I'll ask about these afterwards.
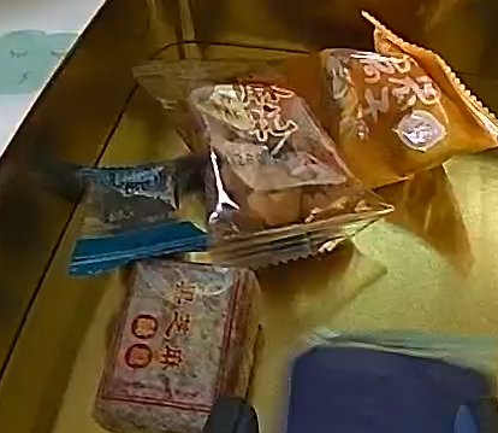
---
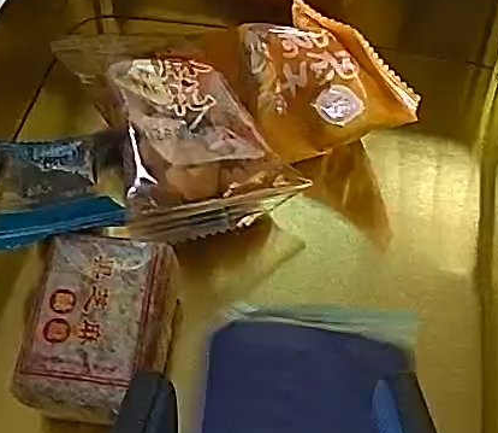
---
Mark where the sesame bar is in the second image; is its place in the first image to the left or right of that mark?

right

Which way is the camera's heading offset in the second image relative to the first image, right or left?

right

